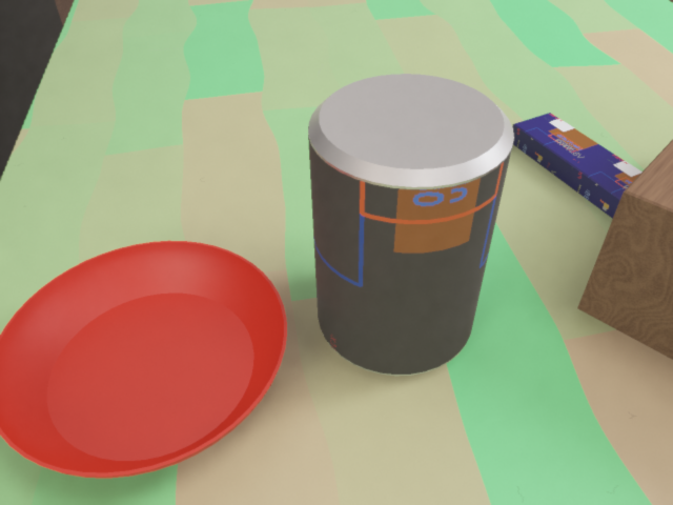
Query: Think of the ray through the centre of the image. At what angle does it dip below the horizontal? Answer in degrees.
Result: 43 deg
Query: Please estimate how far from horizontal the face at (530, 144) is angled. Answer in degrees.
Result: 89 deg
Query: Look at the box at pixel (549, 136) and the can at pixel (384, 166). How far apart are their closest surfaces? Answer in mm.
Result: 111 mm
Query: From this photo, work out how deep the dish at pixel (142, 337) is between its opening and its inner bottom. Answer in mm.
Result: 20 mm
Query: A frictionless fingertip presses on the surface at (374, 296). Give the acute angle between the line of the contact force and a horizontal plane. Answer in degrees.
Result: 0 deg
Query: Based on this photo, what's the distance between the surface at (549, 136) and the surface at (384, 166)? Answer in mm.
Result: 227 mm
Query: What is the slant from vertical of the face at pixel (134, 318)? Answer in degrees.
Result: 90 deg
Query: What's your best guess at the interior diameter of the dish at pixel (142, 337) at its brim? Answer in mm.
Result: 120 mm
